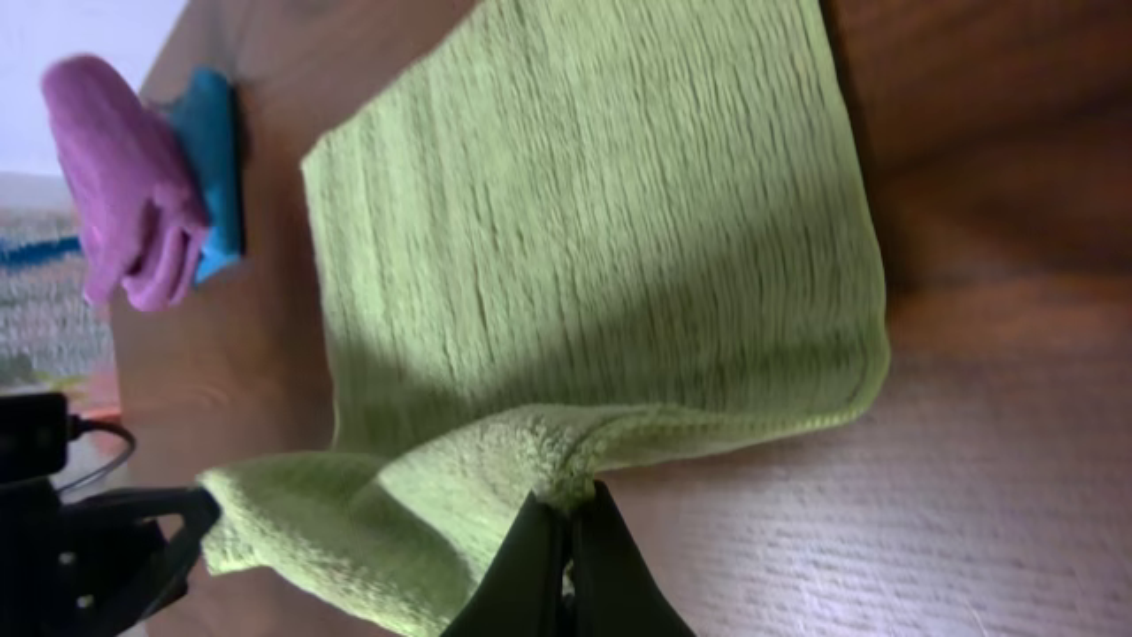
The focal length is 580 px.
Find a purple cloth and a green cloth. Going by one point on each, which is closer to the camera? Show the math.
Purple cloth: at (144, 218), depth ≈ 40.1 cm
Green cloth: at (595, 241), depth ≈ 19.9 cm
Compare the depths: 19.9 < 40.1
Closer: green cloth
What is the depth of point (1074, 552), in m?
0.12
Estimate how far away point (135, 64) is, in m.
0.67
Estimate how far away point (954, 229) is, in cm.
12.9
